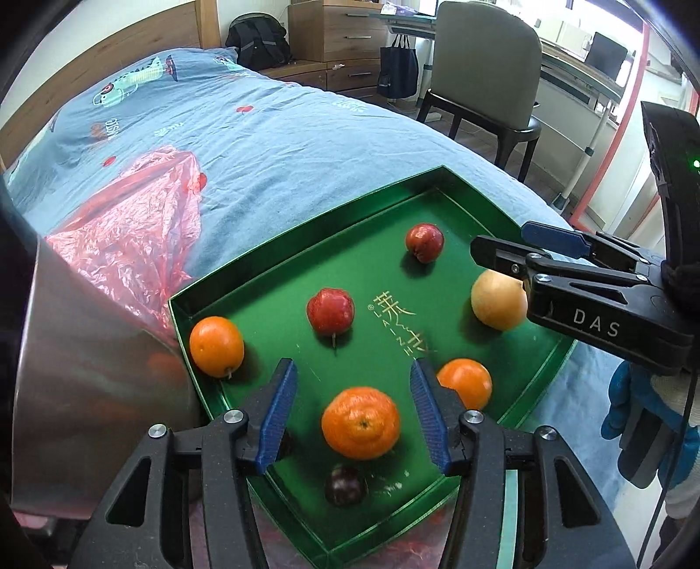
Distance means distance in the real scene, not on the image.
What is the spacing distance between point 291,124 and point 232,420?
1.496ft

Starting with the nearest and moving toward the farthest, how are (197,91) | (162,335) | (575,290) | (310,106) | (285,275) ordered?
1. (575,290)
2. (162,335)
3. (285,275)
4. (310,106)
5. (197,91)

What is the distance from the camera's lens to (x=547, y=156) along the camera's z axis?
1.052 m

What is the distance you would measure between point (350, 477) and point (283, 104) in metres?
0.626

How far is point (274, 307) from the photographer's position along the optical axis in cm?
20.5

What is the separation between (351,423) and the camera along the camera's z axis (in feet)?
0.428

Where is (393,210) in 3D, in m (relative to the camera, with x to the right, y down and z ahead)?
(0.042, -0.086, 0.259)

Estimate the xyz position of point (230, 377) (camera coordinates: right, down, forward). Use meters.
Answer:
(-0.081, 0.054, 0.161)

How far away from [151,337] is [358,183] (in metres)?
0.251

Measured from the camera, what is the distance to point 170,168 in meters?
0.311

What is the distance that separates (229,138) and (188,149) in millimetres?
78

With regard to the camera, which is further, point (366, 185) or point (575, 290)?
point (366, 185)

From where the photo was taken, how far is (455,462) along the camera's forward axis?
0.204 feet

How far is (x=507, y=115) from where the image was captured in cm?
64.9

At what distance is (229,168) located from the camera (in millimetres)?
305

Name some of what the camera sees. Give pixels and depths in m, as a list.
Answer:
- red apple (330, 311): 0.176 m
- green tray (442, 170): 0.261 m

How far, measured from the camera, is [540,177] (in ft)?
3.896

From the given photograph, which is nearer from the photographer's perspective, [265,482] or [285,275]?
[265,482]
